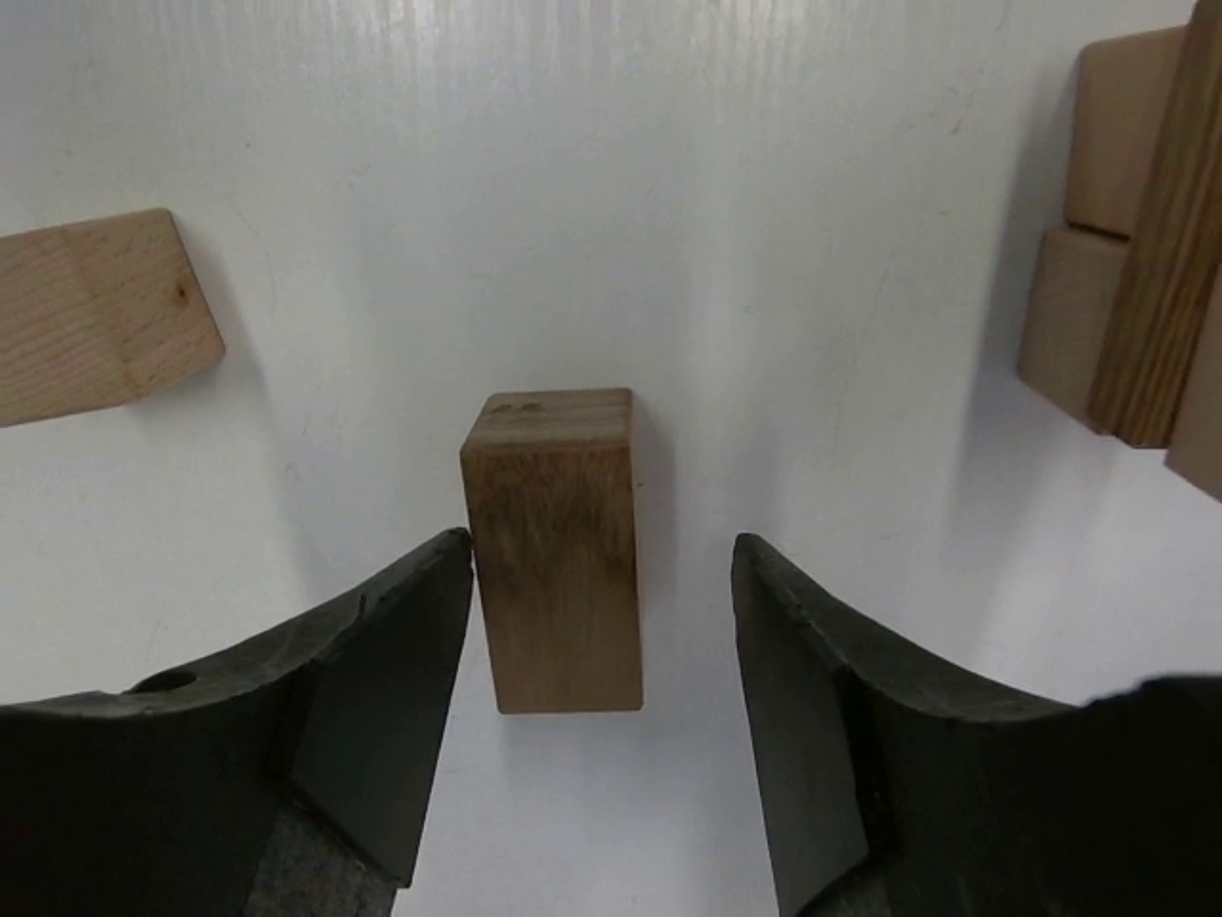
The half-built tower stays where it is. Does the upright block near (554, 545) need to be moved left or right to reach it? -> right
Fingers open to 0.62 inches. Is the upright block near (554, 545) narrow enough for them? Return a boolean. -> False
Tell me whether the upright block near (554, 545) needs to go down or up in the image to reach the half-built tower. -> up
